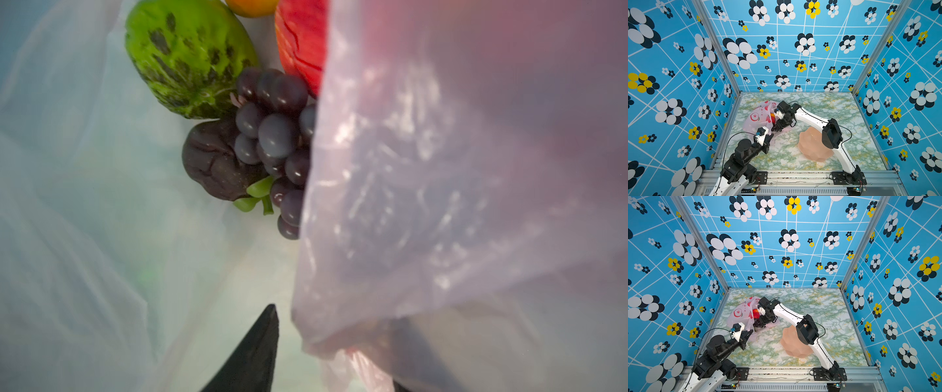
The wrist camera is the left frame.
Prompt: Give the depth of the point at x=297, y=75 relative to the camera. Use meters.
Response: 0.106

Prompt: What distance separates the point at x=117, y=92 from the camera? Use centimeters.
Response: 23.5

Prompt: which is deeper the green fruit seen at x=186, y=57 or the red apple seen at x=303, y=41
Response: green fruit

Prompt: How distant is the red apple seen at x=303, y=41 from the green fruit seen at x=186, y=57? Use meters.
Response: 0.072

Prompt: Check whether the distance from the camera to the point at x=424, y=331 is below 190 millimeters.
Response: yes

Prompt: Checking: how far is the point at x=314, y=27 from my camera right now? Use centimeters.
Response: 9.0

